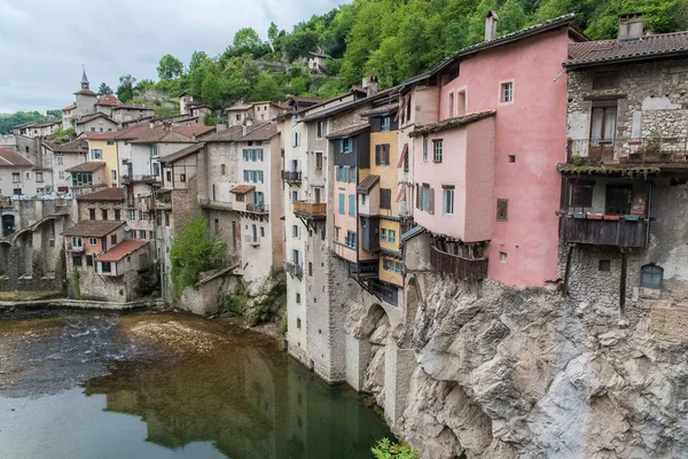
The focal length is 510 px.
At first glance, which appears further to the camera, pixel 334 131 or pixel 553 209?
pixel 334 131

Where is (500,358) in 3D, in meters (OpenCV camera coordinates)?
(5.93, 4.89, 19.42)

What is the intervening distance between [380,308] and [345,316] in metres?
2.83

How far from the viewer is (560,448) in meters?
18.0

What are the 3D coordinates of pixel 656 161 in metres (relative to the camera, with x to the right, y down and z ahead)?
(9.60, -2.10, 15.75)

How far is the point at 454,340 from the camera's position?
2162cm

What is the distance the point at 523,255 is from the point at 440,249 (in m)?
4.56

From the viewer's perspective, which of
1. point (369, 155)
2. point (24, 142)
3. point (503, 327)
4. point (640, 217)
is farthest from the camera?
point (24, 142)

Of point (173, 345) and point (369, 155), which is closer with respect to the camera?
point (369, 155)

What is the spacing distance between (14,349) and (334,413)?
28540mm

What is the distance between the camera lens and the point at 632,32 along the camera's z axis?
18.0m

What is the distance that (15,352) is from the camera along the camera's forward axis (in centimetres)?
4150

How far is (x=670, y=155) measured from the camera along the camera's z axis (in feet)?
51.4

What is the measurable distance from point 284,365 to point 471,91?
25.1 m

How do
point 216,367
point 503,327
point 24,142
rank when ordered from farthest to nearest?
1. point 24,142
2. point 216,367
3. point 503,327

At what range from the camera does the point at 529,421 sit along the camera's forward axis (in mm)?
18688

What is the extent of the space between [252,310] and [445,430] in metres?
24.9

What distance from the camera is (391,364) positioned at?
95.2 feet

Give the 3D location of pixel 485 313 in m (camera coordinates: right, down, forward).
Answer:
(5.62, 3.34, 20.33)

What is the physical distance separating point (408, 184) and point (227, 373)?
1994 cm

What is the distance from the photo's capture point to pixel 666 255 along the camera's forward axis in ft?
52.7

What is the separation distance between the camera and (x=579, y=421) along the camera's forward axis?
17625 mm

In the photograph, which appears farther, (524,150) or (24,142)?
(24,142)
